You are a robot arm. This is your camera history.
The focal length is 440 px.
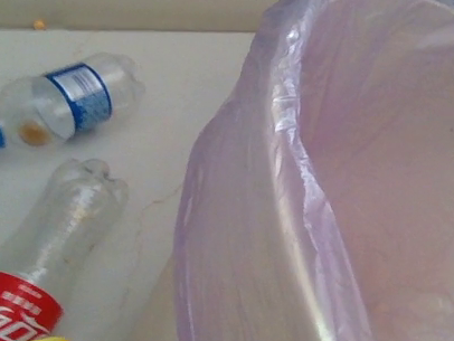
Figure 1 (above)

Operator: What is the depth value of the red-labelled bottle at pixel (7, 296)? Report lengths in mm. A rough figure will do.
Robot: 286 millimetres.
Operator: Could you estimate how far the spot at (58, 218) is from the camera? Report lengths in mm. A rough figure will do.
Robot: 340 millimetres.
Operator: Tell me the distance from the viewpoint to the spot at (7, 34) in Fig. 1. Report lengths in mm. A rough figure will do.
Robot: 487 millimetres.
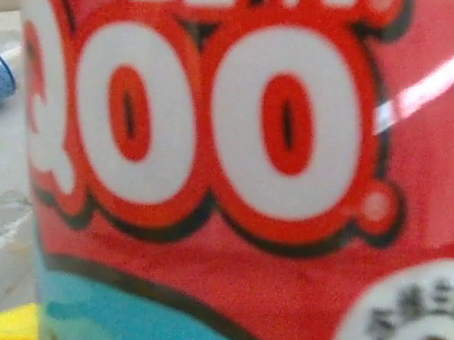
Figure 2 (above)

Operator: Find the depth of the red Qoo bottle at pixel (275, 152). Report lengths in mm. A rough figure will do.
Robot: 52 millimetres.
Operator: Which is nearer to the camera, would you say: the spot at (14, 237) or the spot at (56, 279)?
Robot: The spot at (56, 279).
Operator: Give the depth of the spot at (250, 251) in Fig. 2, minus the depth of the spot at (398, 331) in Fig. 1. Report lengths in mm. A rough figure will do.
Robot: -297 millimetres.
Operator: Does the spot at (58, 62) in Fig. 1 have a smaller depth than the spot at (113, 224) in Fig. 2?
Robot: No.
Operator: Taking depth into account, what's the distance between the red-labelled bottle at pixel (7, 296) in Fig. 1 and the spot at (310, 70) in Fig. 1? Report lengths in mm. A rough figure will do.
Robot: 231 millimetres.
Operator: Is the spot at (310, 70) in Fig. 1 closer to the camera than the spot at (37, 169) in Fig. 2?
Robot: No.
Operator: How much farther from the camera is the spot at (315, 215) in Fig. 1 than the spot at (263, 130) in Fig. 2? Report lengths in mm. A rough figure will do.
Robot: 43 millimetres.
